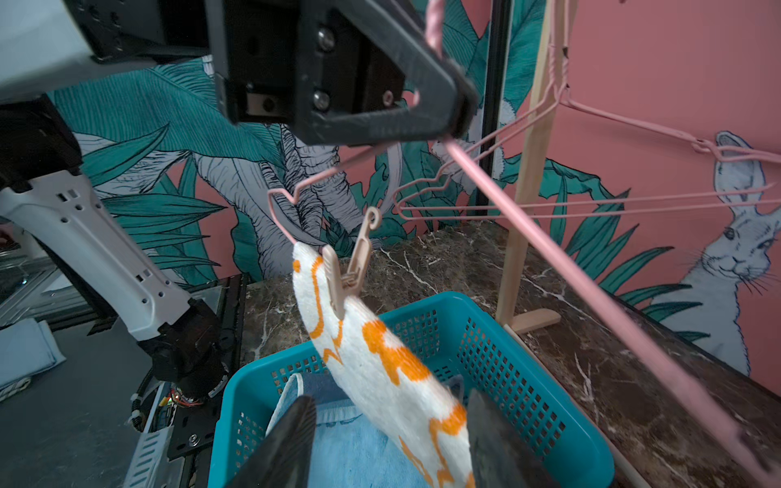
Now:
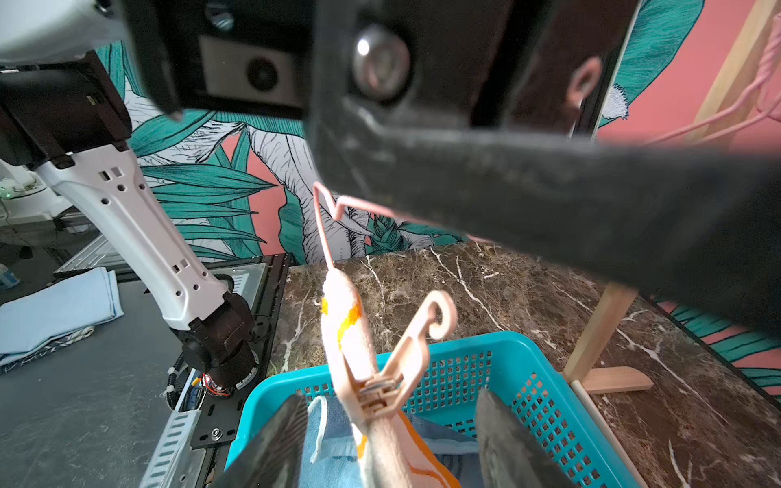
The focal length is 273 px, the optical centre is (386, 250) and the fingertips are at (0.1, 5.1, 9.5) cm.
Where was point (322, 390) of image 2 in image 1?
[296, 368]
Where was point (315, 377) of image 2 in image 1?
[288, 357]
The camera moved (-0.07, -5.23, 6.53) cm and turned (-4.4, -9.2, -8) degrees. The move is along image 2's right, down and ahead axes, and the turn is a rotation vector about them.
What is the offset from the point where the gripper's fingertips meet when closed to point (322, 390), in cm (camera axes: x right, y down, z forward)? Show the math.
In image 1: (296, 368)
Lens distortion: small
With the camera's turn undone = (296, 368) rotated by (4.4, 9.2, 8) degrees = (331, 330)
Parallax in y = 330 − 390 = -60 px
Pixels from centre = 330 − 250 = 80 px
Depth = (focal length × move down − pixels from centre × move ahead) / parallax = (273 × (-5.23) − 80 × 6.53) / (-60) = (-1427.79 − 522.4) / (-60) = -1950.19 / (-60) = 32.5 cm
Right of the camera ≈ -7.6 cm
Down from the camera ≈ 15.4 cm
From the fingertips = (right, down, depth) − fingertips = (-7.6, 15.4, 32.5) − (0.1, 5.1, 9.5) = (-7.7, 10.3, 23.0) cm
Between the fingers? no
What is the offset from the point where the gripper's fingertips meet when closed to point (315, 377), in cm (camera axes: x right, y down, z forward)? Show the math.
In image 1: (288, 357)
Lens distortion: small
With the camera's turn undone = (288, 357) rotated by (4.4, 9.2, 8) degrees = (325, 319)
Parallax in y = 319 − 377 = -58 px
Pixels from centre = 319 − 250 = 69 px
Depth = (focal length × move down − pixels from centre × move ahead) / parallax = (273 × (-5.23) − 69 × 6.53) / (-58) = (-1427.79 − 450.57) / (-58) = -1878.36 / (-58) = 32.4 cm
Right of the camera ≈ -8.4 cm
Down from the camera ≈ 14.0 cm
From the fingertips = (right, down, depth) − fingertips = (-8.4, 14.0, 32.4) − (0.1, 5.1, 9.5) = (-8.5, 8.9, 22.9) cm
Between the fingers? no
